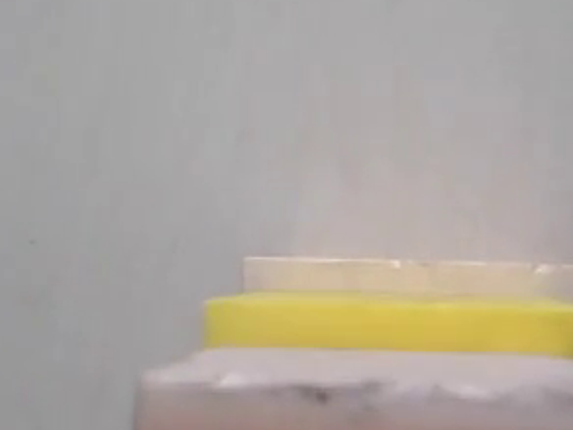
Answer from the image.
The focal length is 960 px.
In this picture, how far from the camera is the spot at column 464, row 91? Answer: 0.277 metres
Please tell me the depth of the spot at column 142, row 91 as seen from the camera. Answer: 0.287 metres
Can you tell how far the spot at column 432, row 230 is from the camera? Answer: 0.275 metres
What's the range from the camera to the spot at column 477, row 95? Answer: 0.276 metres
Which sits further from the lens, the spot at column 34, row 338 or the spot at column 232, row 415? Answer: The spot at column 34, row 338
